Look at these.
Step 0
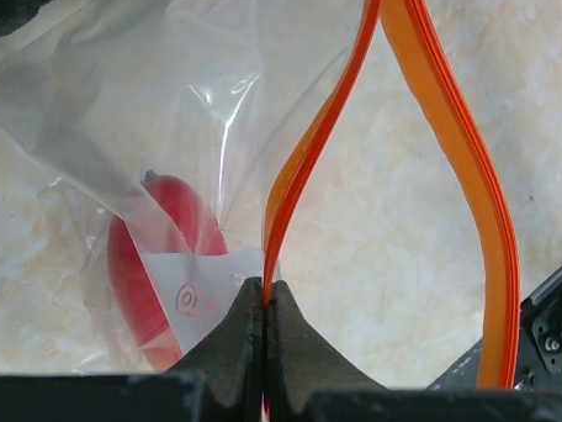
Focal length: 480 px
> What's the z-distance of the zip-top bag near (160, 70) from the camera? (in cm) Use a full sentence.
The distance from the camera to the zip-top bag near (160, 70) is 31.6cm.
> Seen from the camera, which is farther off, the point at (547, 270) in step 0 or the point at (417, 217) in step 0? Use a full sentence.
Measured from the camera, the farther of the point at (547, 270) in step 0 and the point at (417, 217) in step 0 is the point at (547, 270) in step 0.
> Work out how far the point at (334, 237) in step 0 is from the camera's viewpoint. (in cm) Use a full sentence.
Measured from the camera, the point at (334, 237) in step 0 is 38.0cm away.
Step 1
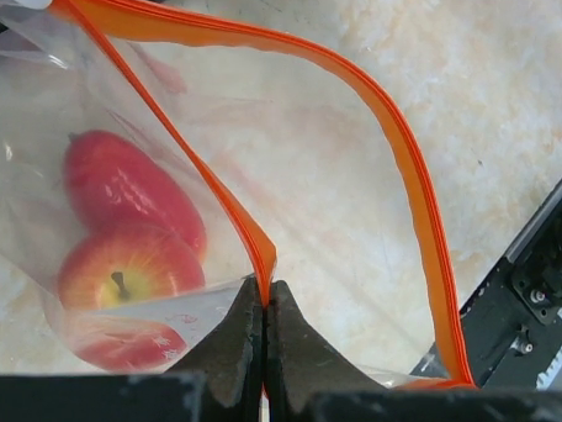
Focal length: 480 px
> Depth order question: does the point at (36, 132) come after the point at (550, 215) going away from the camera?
No.
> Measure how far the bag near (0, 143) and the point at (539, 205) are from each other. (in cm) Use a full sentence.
Measured in 3D, the distance from the bag near (0, 143) to the point at (539, 205) is 51.3cm.
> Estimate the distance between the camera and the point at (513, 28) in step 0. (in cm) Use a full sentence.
The z-distance from the camera to the point at (513, 28) in step 0 is 45.2cm.
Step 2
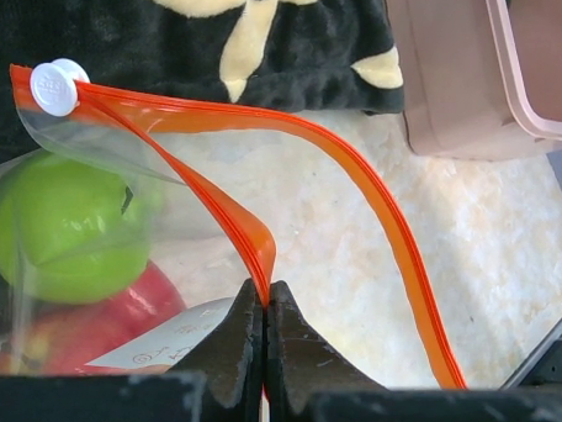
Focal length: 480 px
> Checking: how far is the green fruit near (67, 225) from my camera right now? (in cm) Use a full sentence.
In this image, the depth of the green fruit near (67, 225) is roughly 25.1cm.
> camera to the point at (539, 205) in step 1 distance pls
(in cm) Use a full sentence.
The point at (539, 205) in step 1 is at a depth of 52.7cm.
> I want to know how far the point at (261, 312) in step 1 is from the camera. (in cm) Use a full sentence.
The range from the camera to the point at (261, 312) in step 1 is 11.6cm.
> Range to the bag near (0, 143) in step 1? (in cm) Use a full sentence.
The camera sees the bag near (0, 143) in step 1 at a depth of 30.8cm.
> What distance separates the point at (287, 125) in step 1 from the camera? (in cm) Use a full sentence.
Along the camera's viewing axis, the point at (287, 125) in step 1 is 41.8cm out.
